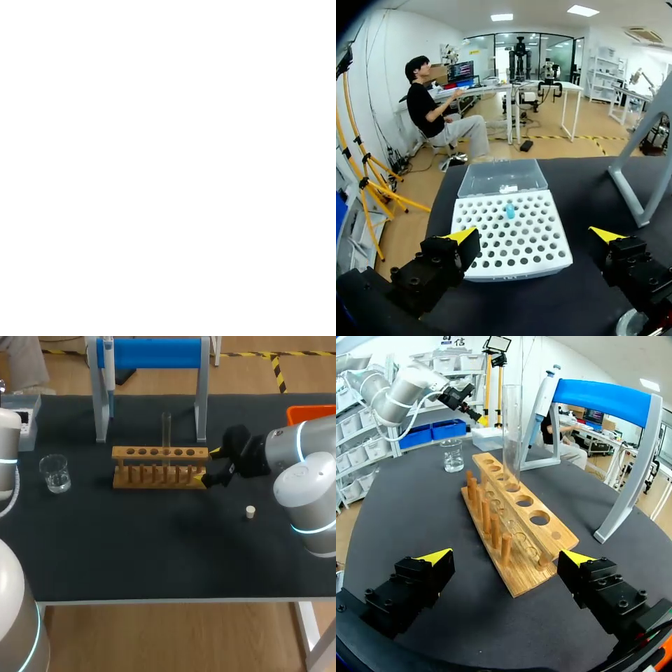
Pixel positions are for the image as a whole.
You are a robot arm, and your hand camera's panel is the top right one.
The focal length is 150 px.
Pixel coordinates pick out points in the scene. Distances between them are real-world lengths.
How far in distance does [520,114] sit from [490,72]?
3236 millimetres

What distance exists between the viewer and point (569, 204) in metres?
0.24

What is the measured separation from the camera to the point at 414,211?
119.9 cm

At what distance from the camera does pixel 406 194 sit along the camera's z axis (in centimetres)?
137.3

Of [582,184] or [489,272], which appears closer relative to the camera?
[489,272]

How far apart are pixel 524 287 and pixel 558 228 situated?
0.321 ft

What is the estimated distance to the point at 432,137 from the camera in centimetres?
121.7

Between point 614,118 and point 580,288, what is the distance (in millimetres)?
3477

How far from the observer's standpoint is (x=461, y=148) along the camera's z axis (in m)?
1.92

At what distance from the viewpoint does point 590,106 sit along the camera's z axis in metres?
3.08

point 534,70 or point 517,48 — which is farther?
point 534,70

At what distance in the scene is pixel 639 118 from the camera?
2.44 meters

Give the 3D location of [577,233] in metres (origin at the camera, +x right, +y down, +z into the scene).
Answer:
(0.111, 0.104, 0.197)

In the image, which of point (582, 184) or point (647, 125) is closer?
point (647, 125)

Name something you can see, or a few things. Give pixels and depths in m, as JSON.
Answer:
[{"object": "white tip box", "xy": [510, 234], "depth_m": 0.153}]

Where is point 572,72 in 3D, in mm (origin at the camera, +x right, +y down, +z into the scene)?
(2330, -3612, 4237)

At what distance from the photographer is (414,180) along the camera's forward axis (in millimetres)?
1535

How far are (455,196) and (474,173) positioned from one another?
0.06 m
